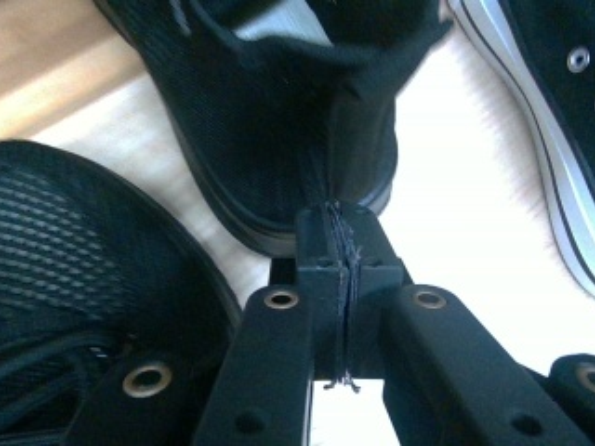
Of pixel x=409, y=426 and pixel x=93, y=359, the one in front from the camera's view is pixel x=409, y=426.
For pixel x=97, y=303 versus pixel x=190, y=274, closer to the camera is pixel x=97, y=303.
Relative to the camera, pixel x=2, y=259 sits at a depth of 125 millimeters.
Pixel x=168, y=324 and pixel x=350, y=223 differ in depth, and the closer of them is pixel x=350, y=223.
